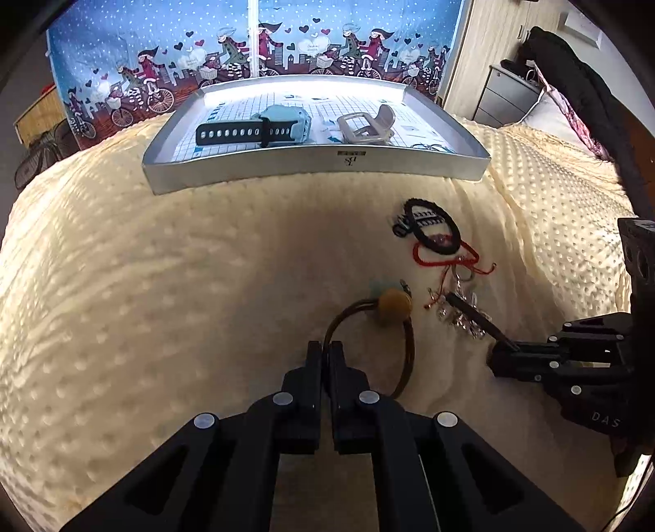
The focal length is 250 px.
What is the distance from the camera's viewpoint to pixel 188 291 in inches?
5.10

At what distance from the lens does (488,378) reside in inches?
5.00

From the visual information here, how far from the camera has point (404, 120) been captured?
281 millimetres

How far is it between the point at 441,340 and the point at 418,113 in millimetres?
353

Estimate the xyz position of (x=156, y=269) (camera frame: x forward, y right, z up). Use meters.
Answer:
(0.133, -0.104, 0.010)

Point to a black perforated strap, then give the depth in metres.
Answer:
[262,129], 0.157 metres

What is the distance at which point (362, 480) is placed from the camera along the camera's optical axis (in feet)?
0.299

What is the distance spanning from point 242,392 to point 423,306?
115 millimetres

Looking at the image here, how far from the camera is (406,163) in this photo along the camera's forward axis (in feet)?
0.662

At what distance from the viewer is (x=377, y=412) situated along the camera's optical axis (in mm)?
71

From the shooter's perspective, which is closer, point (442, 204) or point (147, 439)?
point (147, 439)

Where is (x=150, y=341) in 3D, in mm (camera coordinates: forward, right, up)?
(107, -91, -29)

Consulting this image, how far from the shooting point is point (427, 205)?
0.191 m

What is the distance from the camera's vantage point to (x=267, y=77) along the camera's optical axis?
0.942ft

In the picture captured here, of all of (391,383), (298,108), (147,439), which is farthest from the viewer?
(298,108)

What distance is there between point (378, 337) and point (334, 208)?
0.101m

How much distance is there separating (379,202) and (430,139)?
0.169m

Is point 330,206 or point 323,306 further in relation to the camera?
point 330,206
